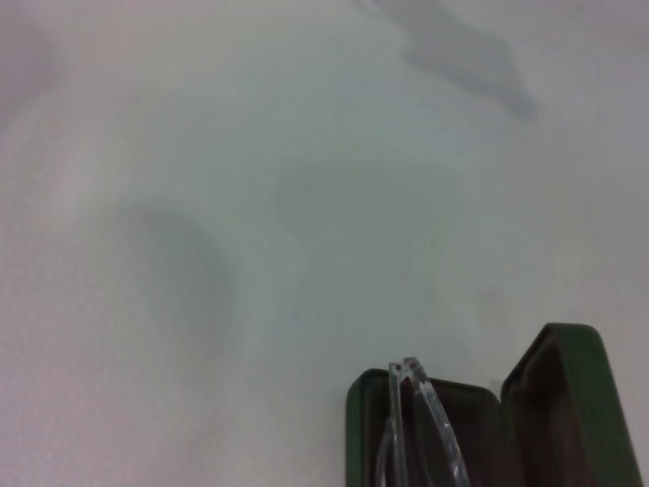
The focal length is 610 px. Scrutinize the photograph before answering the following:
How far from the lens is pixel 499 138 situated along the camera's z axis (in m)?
0.325

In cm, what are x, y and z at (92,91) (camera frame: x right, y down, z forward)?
(-10.9, -7.0, 28.4)

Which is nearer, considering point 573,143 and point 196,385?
point 196,385

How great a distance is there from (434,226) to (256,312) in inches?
3.72

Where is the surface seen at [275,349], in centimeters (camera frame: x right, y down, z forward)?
(-2.2, 4.0, 23.5)

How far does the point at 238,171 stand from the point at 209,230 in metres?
0.035

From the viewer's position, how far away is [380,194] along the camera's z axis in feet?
0.938

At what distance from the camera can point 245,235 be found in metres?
0.262

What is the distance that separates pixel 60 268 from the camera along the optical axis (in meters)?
0.235

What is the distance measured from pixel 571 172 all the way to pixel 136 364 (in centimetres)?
23.6

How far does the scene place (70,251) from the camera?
24.0cm

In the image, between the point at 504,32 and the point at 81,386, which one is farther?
the point at 504,32

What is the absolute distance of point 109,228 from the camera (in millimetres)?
250

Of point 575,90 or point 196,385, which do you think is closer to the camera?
point 196,385

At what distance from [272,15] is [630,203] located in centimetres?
21.2

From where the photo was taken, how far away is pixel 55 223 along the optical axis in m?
0.245

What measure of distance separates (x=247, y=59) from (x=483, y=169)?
13.2 cm

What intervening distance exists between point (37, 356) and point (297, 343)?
0.092 metres

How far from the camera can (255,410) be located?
222mm

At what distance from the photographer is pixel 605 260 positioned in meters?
0.299

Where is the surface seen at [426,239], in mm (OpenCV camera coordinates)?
(43, -2, 278)
